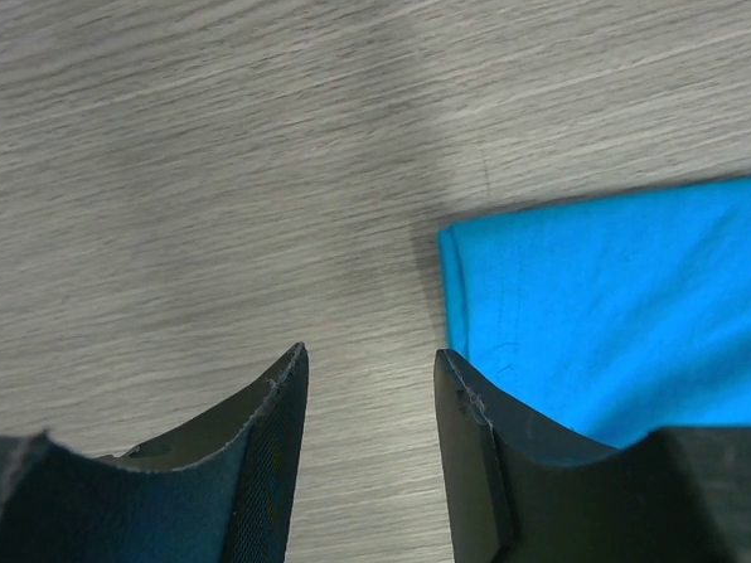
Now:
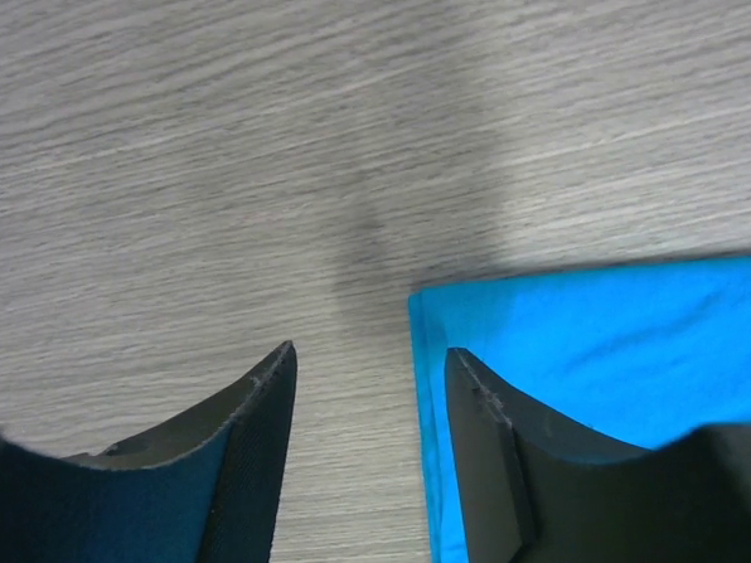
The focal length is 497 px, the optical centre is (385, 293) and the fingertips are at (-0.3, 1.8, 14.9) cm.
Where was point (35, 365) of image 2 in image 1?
[51, 327]
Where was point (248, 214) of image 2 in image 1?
[275, 155]
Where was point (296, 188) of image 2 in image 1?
[324, 125]
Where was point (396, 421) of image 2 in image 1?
[426, 357]
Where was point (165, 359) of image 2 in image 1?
[191, 310]
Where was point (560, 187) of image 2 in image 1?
[582, 113]
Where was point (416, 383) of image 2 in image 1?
[447, 319]
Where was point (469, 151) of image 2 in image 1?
[495, 82]
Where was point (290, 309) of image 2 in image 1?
[319, 249]
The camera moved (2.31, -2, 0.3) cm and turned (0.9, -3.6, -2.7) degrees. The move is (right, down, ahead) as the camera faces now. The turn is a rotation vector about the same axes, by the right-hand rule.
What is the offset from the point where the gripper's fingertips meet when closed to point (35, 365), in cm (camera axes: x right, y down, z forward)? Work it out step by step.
In image 1: (51, 327)
Lens distortion: small
Corrected for the turn = (51, 327) rotated by (-0.9, 3.6, 2.7) degrees = (93, 319)
Shift in x = 93 - 35 = 58 px
Pixels from centre = 93 - 385 = -292 px
Depth = (focal length * move right - pixels from centre * move ahead) / shift = (497 * 2.31 - (-292) * 0.3) / 58 = (1148.07 - (-87.6)) / 58 = 1235.67 / 58 = 21.3 cm
Right of the camera ~ -15.2 cm
Down from the camera ~ 3.2 cm
Offset = (right, down, depth) - fingertips = (-15.2, 3.2, 21.3) - (-0.3, 1.8, 14.9) = (-14.9, 1.4, 6.4) cm
Would closing now pinch that exact spot? no
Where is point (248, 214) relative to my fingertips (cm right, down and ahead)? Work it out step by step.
In image 1: (275, 155)
Lens distortion: small
Corrected for the turn = (275, 155) rotated by (-0.9, 3.6, 2.7) degrees = (314, 161)
Shift in x = 314 - 248 = 66 px
Pixels from centre = 314 - 385 = -71 px
Depth = (focal length * move right - pixels from centre * move ahead) / shift = (497 * 2.31 - (-71) * 0.3) / 66 = (1148.07 - (-21.3)) / 66 = 1169.37 / 66 = 17.7 cm
Right of the camera = (x - centre x) * depth / focal length = (248 - 385) * 17.7 / 497 = -4.9 cm
Down from the camera = (y - centre y) * depth / focal length = (214 - 293) * 17.7 / 497 = -2.8 cm
Offset = (right, down, depth) - fingertips = (-4.9, -2.8, 17.7) - (-0.3, 1.8, 14.9) = (-4.6, -4.6, 2.8) cm
Would closing now pinch that exact spot? no
